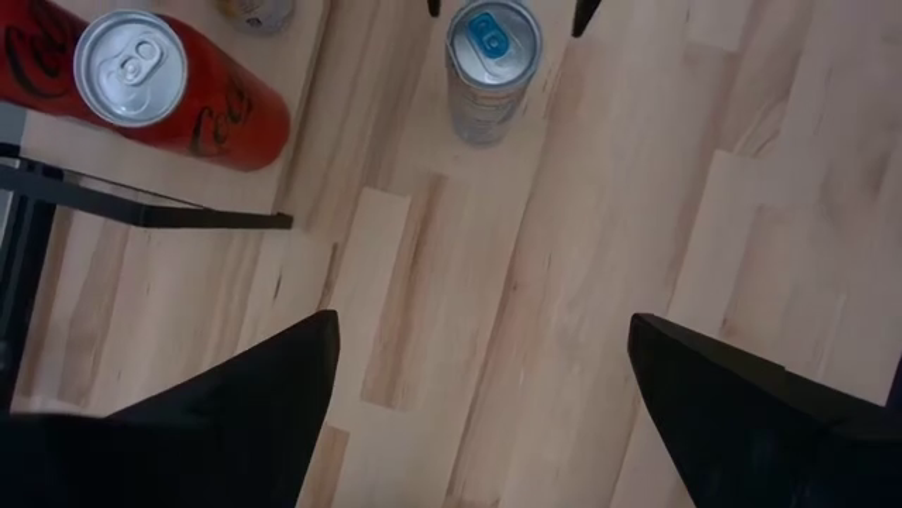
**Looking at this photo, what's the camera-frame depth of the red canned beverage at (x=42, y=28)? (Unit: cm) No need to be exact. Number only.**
24

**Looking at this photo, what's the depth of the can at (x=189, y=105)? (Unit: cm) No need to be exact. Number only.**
22

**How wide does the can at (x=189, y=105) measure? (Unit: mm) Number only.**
59

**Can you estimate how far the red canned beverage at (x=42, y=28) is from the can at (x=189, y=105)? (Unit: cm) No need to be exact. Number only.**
10

